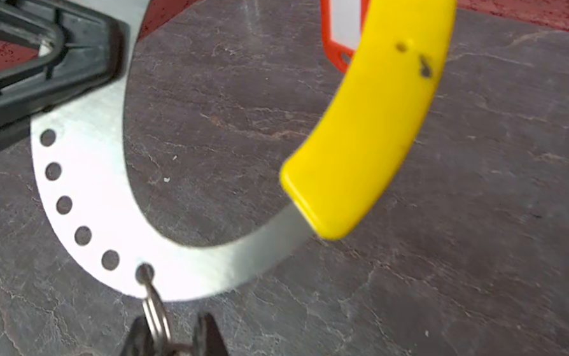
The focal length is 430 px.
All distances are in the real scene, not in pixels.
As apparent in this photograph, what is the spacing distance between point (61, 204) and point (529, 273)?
0.35 m

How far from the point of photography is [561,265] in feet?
1.21

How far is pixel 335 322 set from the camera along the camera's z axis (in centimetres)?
35.1

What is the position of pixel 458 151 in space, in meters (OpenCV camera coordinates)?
(0.145, -0.026, 0.435)

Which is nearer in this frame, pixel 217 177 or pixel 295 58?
pixel 217 177

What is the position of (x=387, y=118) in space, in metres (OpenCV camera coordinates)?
(0.020, -0.012, 0.097)

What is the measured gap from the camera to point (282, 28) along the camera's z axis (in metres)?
0.59

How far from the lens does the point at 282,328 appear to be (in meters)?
0.35

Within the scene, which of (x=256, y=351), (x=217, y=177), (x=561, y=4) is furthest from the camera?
(x=561, y=4)

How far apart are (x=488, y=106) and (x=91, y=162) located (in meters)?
0.44

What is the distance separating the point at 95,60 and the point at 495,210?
1.203 ft

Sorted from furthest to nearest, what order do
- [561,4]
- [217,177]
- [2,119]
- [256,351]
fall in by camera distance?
1. [561,4]
2. [217,177]
3. [256,351]
4. [2,119]

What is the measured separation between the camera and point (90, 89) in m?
0.10

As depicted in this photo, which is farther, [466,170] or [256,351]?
[466,170]

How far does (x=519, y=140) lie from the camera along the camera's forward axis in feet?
1.44

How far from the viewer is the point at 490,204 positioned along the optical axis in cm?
40.1

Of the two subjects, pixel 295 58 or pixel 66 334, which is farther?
pixel 295 58

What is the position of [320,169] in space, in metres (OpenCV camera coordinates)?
(0.006, -0.002, 0.094)

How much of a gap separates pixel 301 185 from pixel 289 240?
1.1cm

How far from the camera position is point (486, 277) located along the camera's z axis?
1.201 feet

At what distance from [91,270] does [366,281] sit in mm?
299

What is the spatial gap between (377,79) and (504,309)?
0.30 metres

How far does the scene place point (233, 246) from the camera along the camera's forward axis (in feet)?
0.31
